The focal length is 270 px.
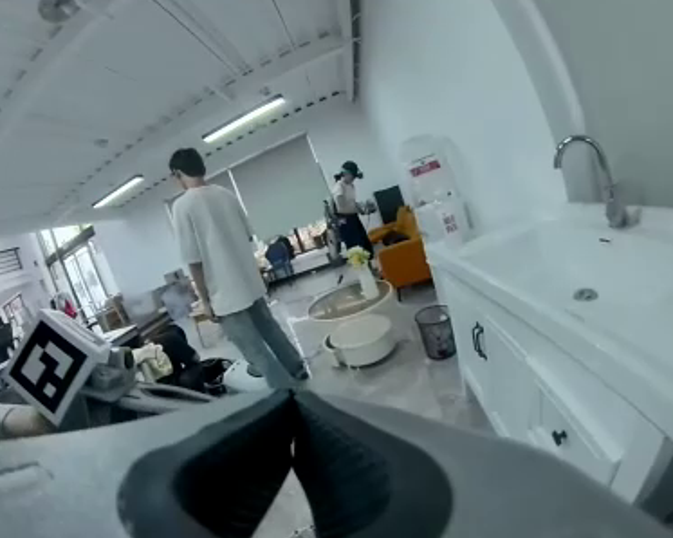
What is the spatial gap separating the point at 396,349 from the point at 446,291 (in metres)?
0.92

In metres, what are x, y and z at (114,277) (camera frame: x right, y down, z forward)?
(-4.183, 0.217, 4.167)

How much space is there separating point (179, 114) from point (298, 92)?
6.226ft

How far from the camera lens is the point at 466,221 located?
1862 mm

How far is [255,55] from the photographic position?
2454 mm

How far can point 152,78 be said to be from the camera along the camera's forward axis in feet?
6.54

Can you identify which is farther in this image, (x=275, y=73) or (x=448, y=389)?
(x=275, y=73)

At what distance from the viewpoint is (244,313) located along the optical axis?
142.2 centimetres

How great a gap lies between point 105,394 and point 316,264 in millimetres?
5016

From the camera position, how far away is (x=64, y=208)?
3159 millimetres

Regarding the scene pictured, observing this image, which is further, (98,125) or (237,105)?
(237,105)

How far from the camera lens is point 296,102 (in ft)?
13.45

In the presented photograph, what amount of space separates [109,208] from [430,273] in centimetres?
506.0

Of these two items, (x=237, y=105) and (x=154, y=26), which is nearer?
(x=154, y=26)

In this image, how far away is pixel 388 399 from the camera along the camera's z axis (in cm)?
145.0

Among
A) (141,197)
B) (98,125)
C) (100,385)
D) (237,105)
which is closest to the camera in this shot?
(100,385)

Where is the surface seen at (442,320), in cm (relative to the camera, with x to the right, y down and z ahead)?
(61.5, 29.7, 156.3)

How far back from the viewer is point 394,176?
4169mm

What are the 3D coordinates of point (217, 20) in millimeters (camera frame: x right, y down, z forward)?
(-950, -2165, 1688)

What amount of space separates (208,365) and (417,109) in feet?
9.34

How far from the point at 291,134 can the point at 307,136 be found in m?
0.29

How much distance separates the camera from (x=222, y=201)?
53.10 inches

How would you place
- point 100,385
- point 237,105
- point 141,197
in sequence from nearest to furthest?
1. point 100,385
2. point 237,105
3. point 141,197
